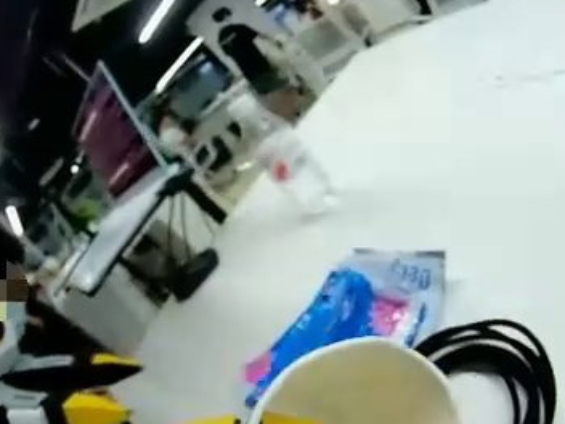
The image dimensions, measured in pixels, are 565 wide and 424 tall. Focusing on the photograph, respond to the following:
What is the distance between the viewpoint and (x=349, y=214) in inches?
15.68

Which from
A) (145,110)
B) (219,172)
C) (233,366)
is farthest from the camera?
(145,110)

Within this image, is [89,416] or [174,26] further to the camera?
[174,26]

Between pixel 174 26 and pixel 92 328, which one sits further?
pixel 174 26

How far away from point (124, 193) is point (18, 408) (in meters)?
0.605

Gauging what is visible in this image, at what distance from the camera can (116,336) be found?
164.9 centimetres

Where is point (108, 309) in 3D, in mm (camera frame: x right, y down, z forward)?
(-941, 512, 1617)

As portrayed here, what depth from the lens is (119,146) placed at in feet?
1.984

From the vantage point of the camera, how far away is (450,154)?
1.155ft

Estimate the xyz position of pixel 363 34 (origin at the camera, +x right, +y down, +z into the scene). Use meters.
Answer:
(0.724, -1.520, 2.571)

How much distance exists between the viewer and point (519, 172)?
26.0cm

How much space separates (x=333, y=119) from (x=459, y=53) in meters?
0.308

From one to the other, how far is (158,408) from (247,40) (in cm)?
363.0

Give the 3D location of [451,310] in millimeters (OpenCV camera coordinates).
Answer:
(124, 65, 216)

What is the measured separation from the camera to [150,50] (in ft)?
14.605

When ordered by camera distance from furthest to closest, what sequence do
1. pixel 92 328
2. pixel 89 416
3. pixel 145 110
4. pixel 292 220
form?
pixel 145 110 → pixel 92 328 → pixel 292 220 → pixel 89 416

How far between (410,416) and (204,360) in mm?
291

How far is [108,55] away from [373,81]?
16.318 feet

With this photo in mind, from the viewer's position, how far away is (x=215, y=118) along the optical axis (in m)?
4.413

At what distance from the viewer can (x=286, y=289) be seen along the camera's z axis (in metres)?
0.363

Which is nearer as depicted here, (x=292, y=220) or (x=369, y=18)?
(x=292, y=220)

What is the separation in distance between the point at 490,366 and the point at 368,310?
0.102m

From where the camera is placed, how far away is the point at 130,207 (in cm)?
62.7
